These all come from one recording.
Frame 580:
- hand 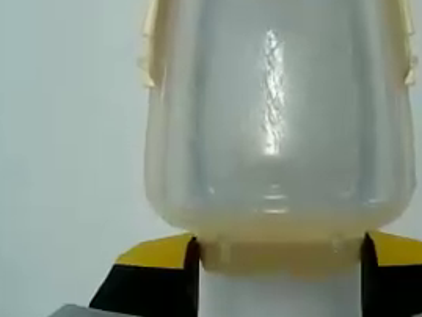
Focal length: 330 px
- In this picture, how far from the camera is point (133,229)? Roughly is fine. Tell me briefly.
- 8 in, roughly.
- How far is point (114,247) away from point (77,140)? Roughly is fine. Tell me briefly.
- Around 3 in, point to point.
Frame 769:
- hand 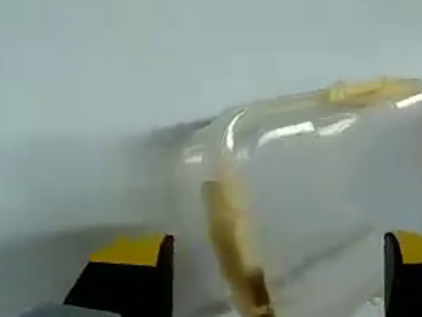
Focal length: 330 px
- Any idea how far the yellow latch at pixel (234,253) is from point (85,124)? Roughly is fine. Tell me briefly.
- Estimated: 4 in.
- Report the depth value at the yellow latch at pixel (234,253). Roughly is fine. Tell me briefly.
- Roughly 5 in.
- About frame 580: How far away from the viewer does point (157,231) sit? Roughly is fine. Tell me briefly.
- Approximately 8 in.
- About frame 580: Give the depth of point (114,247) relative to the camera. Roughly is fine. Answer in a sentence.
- It's roughly 8 in from the lens.
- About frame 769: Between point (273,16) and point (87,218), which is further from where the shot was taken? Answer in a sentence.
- The farther one is point (273,16).
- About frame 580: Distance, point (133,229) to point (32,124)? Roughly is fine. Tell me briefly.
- About 5 in, straight-line.
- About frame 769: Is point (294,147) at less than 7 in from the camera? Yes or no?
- Yes
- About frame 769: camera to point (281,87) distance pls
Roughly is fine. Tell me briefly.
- 9 in, roughly.
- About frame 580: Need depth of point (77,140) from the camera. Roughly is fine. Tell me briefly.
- Around 9 in.
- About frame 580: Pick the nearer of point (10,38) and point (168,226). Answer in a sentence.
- Point (168,226) is closer to the camera.
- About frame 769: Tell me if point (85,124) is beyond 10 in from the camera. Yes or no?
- No
